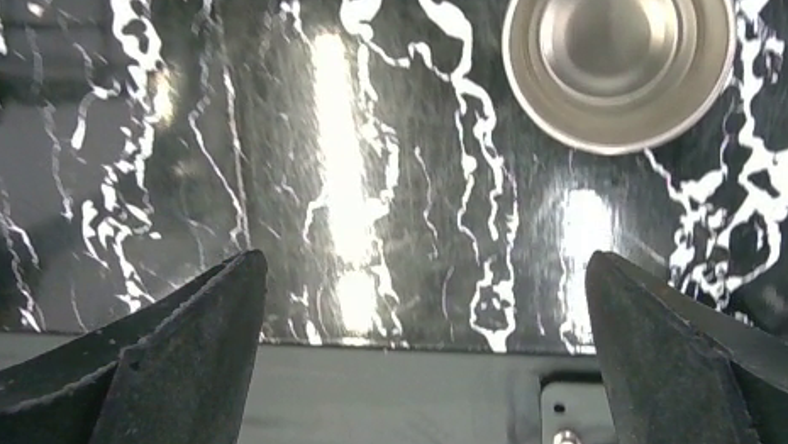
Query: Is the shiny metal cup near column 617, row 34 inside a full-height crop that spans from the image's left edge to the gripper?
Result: no
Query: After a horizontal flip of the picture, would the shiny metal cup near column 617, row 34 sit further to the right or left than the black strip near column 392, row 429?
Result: left
